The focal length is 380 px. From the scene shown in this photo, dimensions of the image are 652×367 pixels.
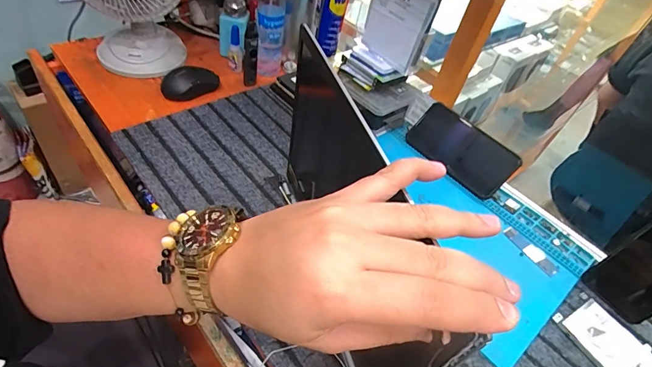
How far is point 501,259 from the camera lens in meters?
0.506

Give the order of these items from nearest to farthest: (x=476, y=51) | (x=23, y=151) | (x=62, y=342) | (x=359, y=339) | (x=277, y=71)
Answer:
(x=359, y=339)
(x=62, y=342)
(x=476, y=51)
(x=277, y=71)
(x=23, y=151)

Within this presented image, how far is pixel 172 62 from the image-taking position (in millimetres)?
685

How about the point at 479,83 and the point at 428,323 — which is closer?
the point at 428,323

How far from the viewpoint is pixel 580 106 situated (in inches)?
67.57

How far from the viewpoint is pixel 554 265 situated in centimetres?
50.9

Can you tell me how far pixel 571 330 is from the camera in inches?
17.54

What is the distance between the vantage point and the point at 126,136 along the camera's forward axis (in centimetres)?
56.4

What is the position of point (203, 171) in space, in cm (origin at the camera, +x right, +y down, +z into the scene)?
(-17.6, -1.7, 53.3)

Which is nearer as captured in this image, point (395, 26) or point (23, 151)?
point (395, 26)

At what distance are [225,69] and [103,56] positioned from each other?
8.92 inches

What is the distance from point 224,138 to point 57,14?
3.759 feet

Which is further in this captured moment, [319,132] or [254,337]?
[319,132]

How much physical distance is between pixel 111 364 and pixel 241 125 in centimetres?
39.6

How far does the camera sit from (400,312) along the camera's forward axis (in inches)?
6.65

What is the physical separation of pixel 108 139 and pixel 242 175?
0.345m

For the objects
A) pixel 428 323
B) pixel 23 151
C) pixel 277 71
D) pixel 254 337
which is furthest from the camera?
pixel 23 151

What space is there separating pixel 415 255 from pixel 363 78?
497mm

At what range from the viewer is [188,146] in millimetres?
560

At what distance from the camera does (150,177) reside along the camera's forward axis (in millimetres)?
514

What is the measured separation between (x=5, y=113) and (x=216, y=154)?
1205 mm

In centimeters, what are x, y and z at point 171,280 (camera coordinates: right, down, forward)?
(-9.9, 6.2, 23.3)

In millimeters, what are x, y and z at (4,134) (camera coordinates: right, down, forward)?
(-1029, -157, 1159)
